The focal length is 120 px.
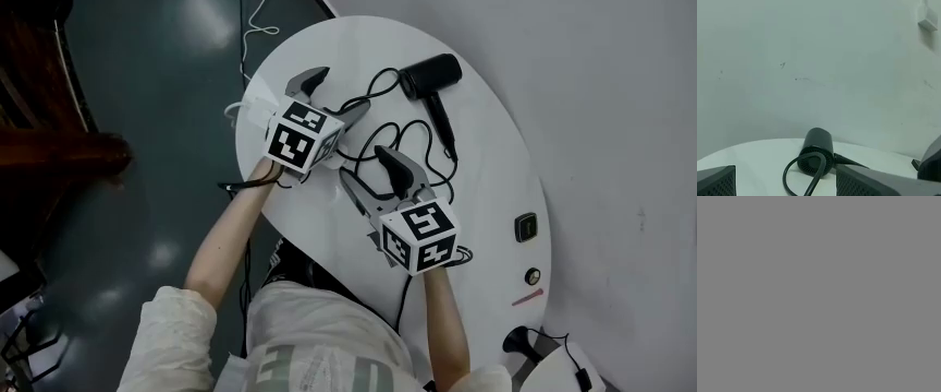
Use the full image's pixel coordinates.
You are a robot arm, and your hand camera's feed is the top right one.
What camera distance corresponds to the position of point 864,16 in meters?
0.40

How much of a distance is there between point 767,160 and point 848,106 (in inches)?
12.45

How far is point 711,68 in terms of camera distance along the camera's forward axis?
1.194ft

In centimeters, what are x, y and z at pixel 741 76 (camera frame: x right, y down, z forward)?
(-27.8, -8.5, 38.3)

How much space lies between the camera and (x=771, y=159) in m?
0.23

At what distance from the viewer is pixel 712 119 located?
1.279 ft

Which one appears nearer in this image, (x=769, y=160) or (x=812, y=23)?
(x=769, y=160)

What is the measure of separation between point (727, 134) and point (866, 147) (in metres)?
0.58

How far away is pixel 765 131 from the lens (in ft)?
1.37

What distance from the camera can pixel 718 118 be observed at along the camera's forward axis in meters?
0.39

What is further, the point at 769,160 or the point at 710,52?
the point at 710,52

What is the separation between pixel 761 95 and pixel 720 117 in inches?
8.44

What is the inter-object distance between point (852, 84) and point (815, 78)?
0.424 feet

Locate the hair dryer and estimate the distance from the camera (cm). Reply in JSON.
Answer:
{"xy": [817, 141], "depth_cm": 23.7}

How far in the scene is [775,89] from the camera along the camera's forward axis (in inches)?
15.85

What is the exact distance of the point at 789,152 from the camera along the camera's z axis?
0.28 m

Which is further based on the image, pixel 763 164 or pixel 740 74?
pixel 740 74

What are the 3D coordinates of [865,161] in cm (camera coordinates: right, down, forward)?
(15.5, 19.8, 36.0)
